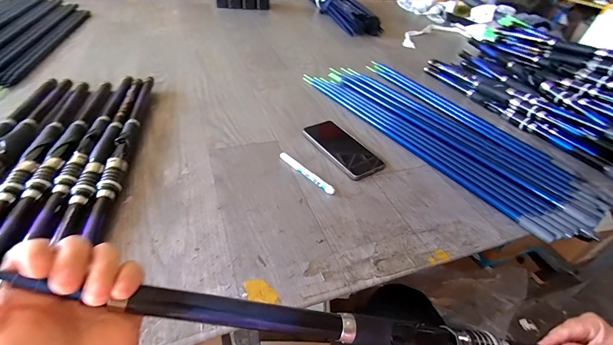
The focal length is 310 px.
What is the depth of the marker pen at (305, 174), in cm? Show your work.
Opposite edges: (279, 154), (334, 193)
Actual size across the view ≈ 11.3 cm
Size in the image = sqrt((334 - 279)^2 + (193 - 154)^2) = 67 px
Distance = focal length * actual size / size in the image = 310 * 11.3 / 67 = 52.3 cm
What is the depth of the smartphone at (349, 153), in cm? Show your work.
Opposite edges: (310, 125), (372, 174)
Actual size across the view ≈ 14.6 cm
Size in the image = sqrt((372 - 310)^2 + (174 - 125)^2) = 79 px
Distance = focal length * actual size / size in the image = 310 * 14.6 / 79 = 57.3 cm
